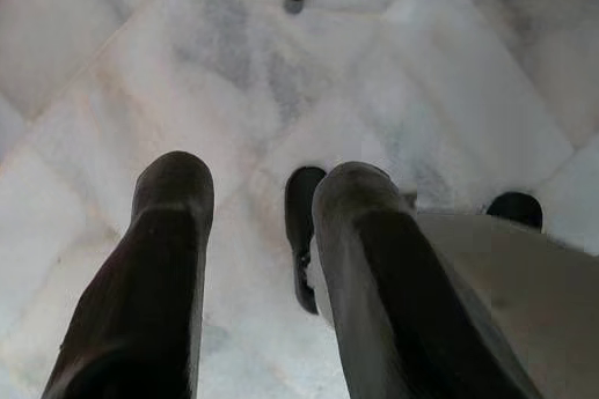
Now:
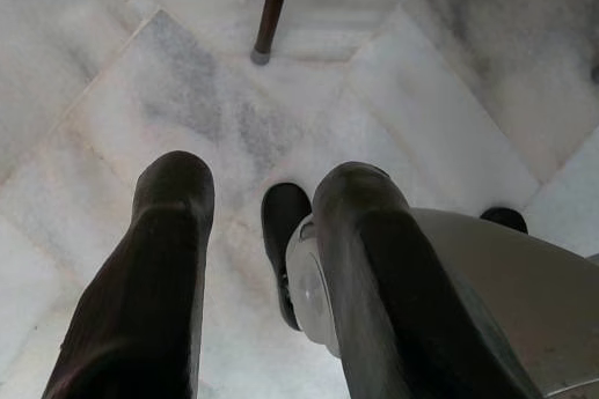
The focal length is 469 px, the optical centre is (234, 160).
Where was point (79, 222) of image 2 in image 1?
[105, 161]
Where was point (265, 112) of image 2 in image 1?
[295, 62]
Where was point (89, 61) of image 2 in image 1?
[123, 4]
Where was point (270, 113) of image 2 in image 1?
[299, 63]
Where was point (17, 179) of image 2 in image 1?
[49, 116]
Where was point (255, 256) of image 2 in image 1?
[276, 204]
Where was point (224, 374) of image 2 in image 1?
[238, 318]
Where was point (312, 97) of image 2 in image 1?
[343, 49]
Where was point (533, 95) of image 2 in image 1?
[575, 57]
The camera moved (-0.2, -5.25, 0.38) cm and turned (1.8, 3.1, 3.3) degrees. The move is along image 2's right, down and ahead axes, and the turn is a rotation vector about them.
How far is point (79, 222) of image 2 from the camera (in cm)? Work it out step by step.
In image 1: (105, 161)
Lens distortion: small
Without the rotation = (105, 161) rotated by (-1.8, -3.1, -3.3) degrees = (78, 184)
Parallax in y = 184 − 222 = -38 px
Pixels from centre = 184 − 160 = 24 px
Depth = (focal length × move down − pixels from centre × move ahead) ÷ parallax = (469 × (-5.25) − 24 × 0.38) ÷ (-38) = (-2462.25 − 9.12) ÷ (-38) = -2471.37 ÷ (-38) = 65.0 cm
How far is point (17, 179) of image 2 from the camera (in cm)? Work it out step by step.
In image 1: (49, 116)
Lens distortion: small
Without the rotation = (49, 116) rotated by (-1.8, -3.1, -3.3) degrees = (18, 142)
Parallax in y = 142 − 179 = -37 px
Pixels from centre = 142 − 160 = -18 px
Depth = (focal length × move down − pixels from centre × move ahead) ÷ parallax = (469 × (-5.25) − (-18) × 0.38) ÷ (-37) = (-2462.25 − (-6.84)) ÷ (-37) = -2455.41 ÷ (-37) = 66.4 cm
